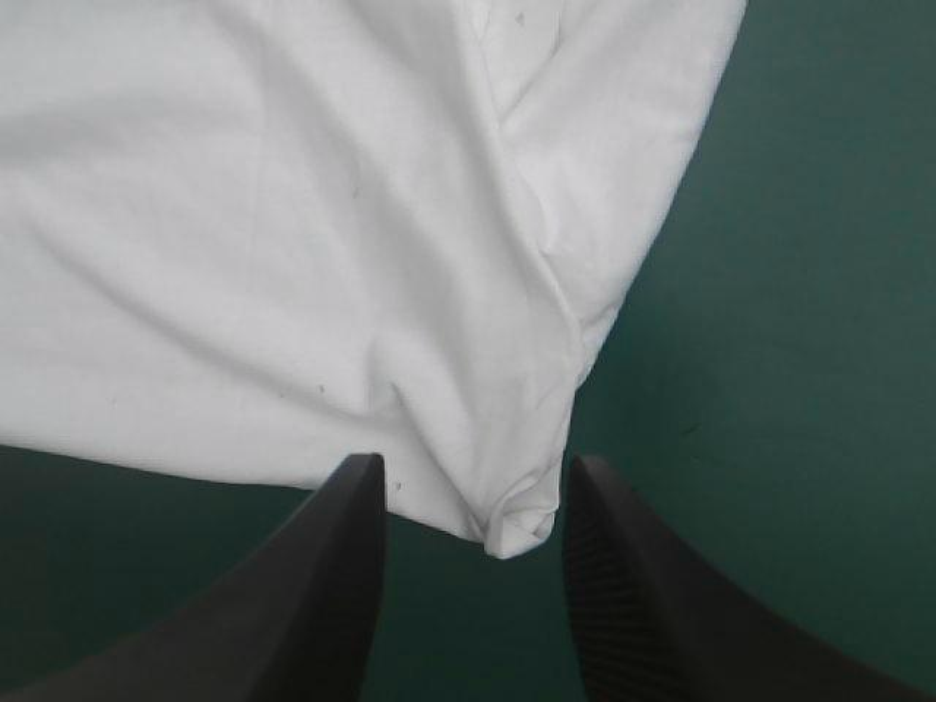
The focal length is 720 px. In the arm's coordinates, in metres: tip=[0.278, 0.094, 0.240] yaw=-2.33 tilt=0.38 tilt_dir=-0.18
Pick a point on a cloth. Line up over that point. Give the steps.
Cloth: at (310, 233)
Going straight down, the gripper lands at: (554, 387)
Gap right in the picture ≈ -0.099 m
Gap up in the picture ≈ 0.056 m
Picture right, in the arm's axes = (cos(yaw), sin(yaw)) = (cos(-2.33), sin(-2.33)) = (-0.688, -0.725)
Picture up, in the arm's axes = (-sin(yaw), cos(yaw)) = (0.725, -0.688)
Move = gap right · picture right + gap up · picture up = -0.099 · (-0.688, -0.725) + 0.056 · (0.725, -0.688) = (0.109, 0.033) m
Goal = tip + move = (0.278, 0.094) + (0.109, 0.033) = (0.387, 0.127) m
Length of the move = √(0.109² + 0.033²) = 0.114 m
Lined up before the move (within 0.02 m)? 0.114 ≥ 0.02, so no
